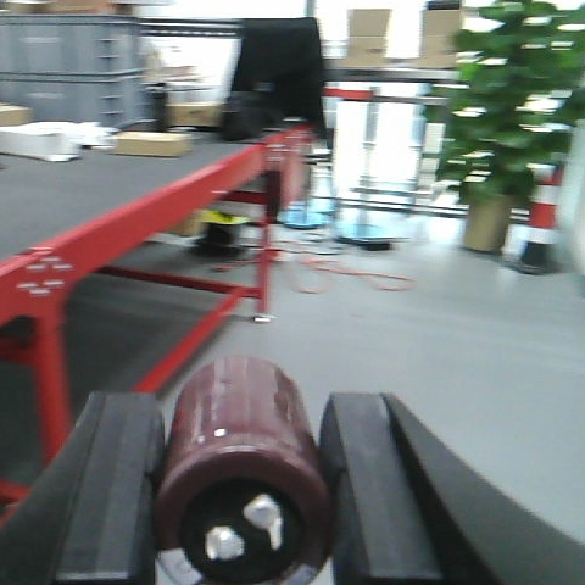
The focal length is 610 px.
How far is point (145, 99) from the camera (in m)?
2.404
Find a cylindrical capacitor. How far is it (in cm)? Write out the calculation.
Position in the image: (243, 502)
Opposite edges: (163, 471), (318, 471)
Span in pixels = 318 - 163 = 155 px
Real span ~ 2.5 cm
Distance = focal length * real span / span in pixels = 610 * 2.5 / 155 = 9.8 cm
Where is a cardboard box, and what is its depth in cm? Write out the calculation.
Position in the image: (132, 143)
Opposite edges: (117, 143), (190, 145)
Span in pixels = sqrt((190 - 117)**2 + (145 - 143)**2) = 73 px
Real span ~ 22.4 cm
Distance = focal length * real span / span in pixels = 610 * 22.4 / 73 = 187.2 cm
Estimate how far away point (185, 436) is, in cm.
10.4
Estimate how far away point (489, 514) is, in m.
0.076
